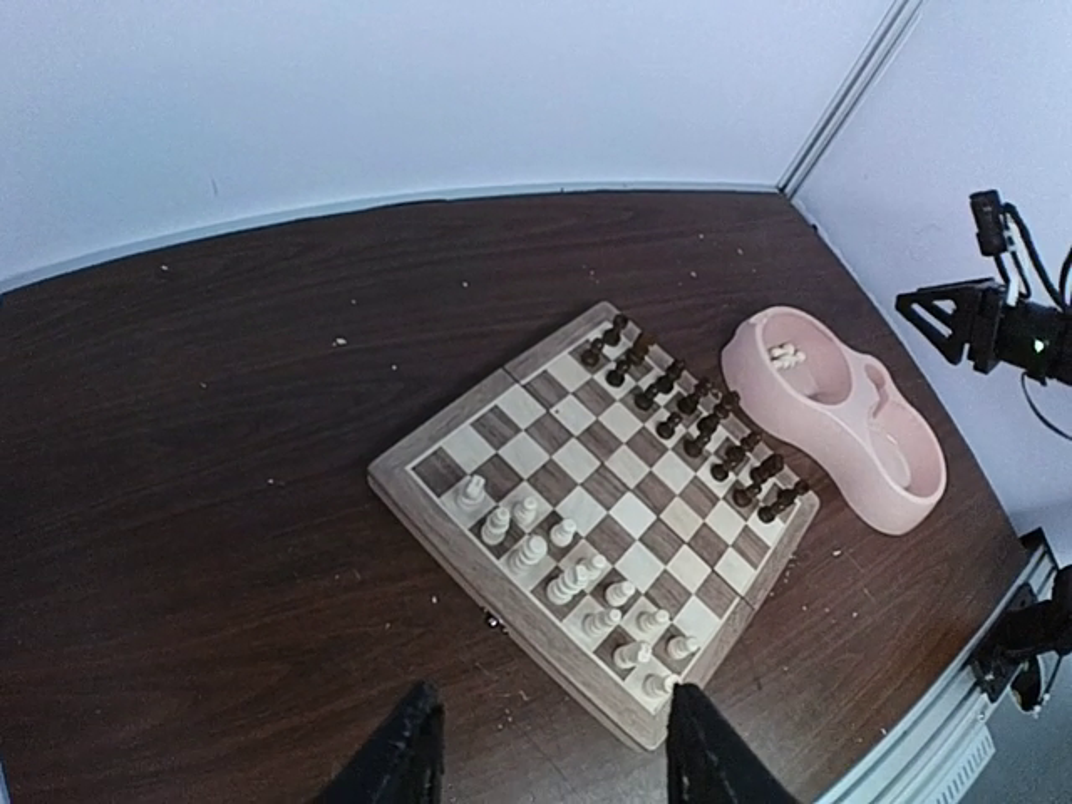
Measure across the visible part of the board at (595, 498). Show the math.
Actual span: about 28.6 cm
Edges: (481, 384), (736, 639)
Span in the image = sqrt((736 - 481)^2 + (639 - 384)^2) = 361 px
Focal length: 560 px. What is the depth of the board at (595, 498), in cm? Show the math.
Distance from the camera = focal length * actual span / span in the image = 560 * 28.6 / 361 = 44.4 cm
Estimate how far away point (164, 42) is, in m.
0.329
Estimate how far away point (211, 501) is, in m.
0.368
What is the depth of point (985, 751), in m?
0.412
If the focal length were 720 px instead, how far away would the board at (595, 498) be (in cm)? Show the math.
Distance from the camera = focal length * actual span / span in the image = 720 * 28.6 / 361 = 57.0 cm
